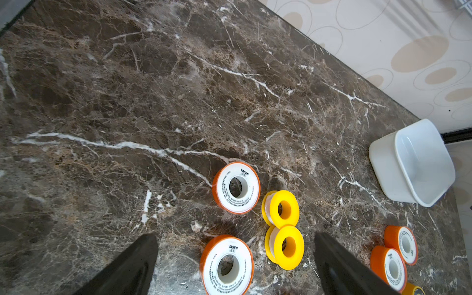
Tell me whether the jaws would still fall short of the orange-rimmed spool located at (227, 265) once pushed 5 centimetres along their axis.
yes

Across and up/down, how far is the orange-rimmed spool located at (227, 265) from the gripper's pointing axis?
0.9 centimetres left and 16.5 centimetres down

